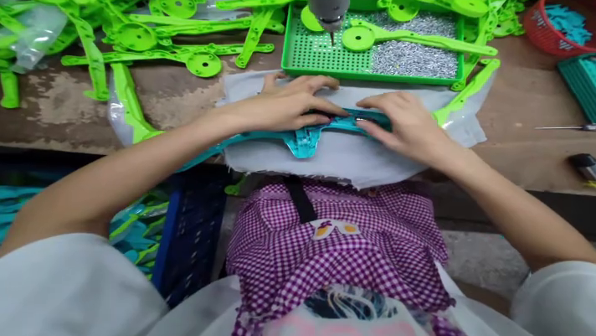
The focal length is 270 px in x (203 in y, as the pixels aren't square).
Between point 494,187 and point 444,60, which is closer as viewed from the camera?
point 494,187

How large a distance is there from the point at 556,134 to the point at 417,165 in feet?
0.73

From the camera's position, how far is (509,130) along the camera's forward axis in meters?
0.35

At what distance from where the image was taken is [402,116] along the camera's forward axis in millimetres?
272

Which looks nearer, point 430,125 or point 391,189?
point 430,125

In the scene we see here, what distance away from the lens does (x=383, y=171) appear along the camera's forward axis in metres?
0.36

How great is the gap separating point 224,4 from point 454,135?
1.260 feet

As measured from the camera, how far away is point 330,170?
0.37 m

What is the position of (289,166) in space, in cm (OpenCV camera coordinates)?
(-1.0, -0.4, 37.4)

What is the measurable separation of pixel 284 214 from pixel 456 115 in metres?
0.31

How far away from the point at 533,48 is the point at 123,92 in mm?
603

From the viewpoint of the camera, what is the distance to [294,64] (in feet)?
1.14

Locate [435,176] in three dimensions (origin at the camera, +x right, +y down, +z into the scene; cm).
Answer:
(19.0, 1.6, 36.2)

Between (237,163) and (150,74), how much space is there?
21.2 centimetres

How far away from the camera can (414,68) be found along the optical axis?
0.32 metres

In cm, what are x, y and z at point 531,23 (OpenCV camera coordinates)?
(34.6, -27.8, 31.4)

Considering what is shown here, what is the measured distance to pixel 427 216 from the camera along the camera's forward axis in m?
0.47

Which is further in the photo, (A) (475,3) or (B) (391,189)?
(B) (391,189)

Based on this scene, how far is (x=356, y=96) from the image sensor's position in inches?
13.76

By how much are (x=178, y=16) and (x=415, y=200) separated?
529 millimetres

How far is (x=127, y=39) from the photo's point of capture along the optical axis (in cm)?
34.2
